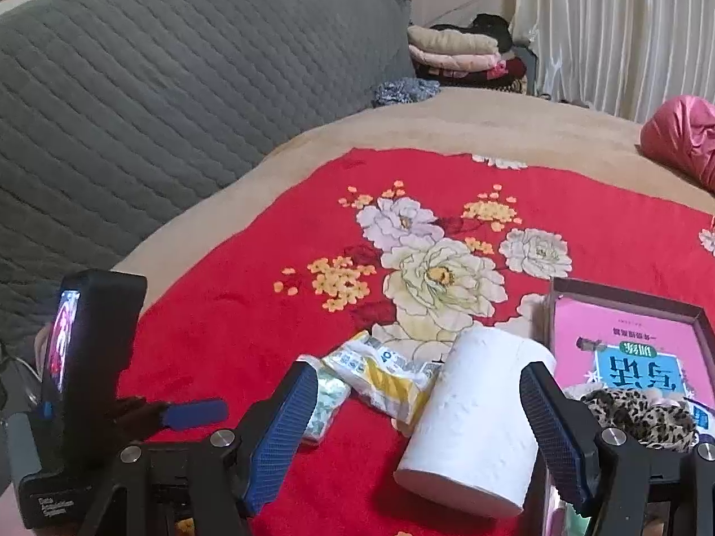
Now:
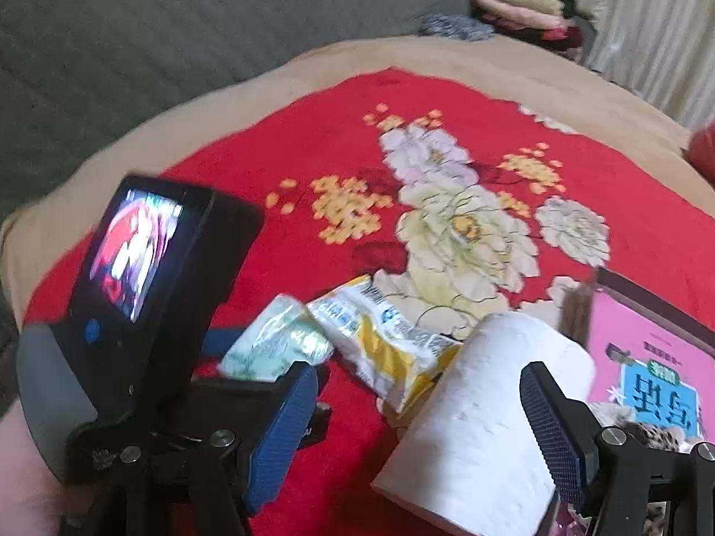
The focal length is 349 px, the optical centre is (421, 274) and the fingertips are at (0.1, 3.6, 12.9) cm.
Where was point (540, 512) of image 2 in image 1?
[524, 467]
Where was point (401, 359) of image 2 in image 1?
[401, 384]
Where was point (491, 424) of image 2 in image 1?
[467, 405]
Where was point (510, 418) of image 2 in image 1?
[481, 398]
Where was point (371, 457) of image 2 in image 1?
[393, 460]
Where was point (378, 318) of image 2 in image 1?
[379, 359]
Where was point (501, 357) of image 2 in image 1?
[468, 359]
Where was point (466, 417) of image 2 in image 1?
[448, 404]
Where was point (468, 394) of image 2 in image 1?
[448, 390]
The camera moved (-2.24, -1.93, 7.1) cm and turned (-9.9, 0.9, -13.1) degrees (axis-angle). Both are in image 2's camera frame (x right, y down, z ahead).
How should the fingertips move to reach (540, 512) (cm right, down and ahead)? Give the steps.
In image 1: (524, 467)
Lens distortion: too large to triangulate
Depth by eye ≈ 13.5 cm
Right of the camera ≈ 5.9 cm
Down from the camera ≈ 11.7 cm
From the fingertips = (right, down, depth) - fingertips = (5.9, 11.7, 13.5) - (0.1, 3.6, 12.9) = (5.8, 8.1, 0.6) cm
Between the fingers? no
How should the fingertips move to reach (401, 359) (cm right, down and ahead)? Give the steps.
In image 1: (401, 384)
Lens distortion: small
With the camera's turn undone = (401, 384) rotated by (9.9, -0.9, 13.1) degrees = (380, 314)
Disparity in y = 314 - 359 = -45 px
Pixels from centre = 314 - 274 = 40 px
Depth = (focal length · move down - pixels from centre · move ahead) / disparity = (349 · (-1.93) - 40 · 7.1) / (-45) = (-673.57 - 284) / (-45) = -957.57 / (-45) = 21.3 cm
Right of the camera = (x - centre x) · depth / focal length = (401 - 421) · 21.3 / 349 = -1.2 cm
Down from the camera = (y - centre y) · depth / focal length = (359 - 274) · 21.3 / 349 = 5.2 cm
From the fingertips = (right, down, depth) - fingertips = (-1.2, 5.2, 21.3) - (0.1, 3.6, 12.9) = (-1.3, 1.6, 8.4) cm
Between the fingers? no
